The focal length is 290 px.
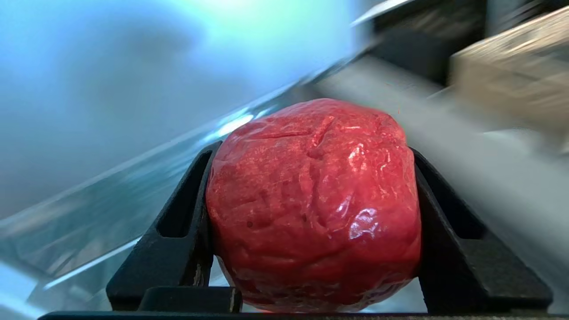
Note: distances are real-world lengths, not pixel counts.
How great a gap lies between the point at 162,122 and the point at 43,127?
10.0 centimetres

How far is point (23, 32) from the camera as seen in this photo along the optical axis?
215mm

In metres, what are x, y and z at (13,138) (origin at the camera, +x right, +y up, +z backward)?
(-0.242, 0.018, -0.249)

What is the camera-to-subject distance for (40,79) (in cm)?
23.4

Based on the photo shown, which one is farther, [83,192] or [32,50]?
[83,192]

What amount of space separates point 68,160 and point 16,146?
39 millimetres

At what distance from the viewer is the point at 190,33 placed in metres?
0.26

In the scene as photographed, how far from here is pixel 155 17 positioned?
241mm

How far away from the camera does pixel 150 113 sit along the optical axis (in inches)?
11.14

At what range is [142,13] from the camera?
0.24 meters

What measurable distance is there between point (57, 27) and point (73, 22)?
0.041ft

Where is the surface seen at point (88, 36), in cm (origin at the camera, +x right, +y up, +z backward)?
(-16.3, 10.1, -23.1)

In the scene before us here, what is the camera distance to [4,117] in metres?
0.24

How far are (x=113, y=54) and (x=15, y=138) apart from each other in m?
0.12

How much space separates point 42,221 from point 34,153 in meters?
0.09

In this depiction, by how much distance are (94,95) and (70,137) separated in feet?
0.16

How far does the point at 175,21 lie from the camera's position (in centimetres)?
24.9

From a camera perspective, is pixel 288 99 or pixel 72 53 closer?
pixel 72 53

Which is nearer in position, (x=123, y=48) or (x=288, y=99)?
(x=123, y=48)

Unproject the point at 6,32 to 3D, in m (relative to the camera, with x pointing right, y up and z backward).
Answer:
(-0.210, 0.095, -0.212)

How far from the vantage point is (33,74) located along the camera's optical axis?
231mm
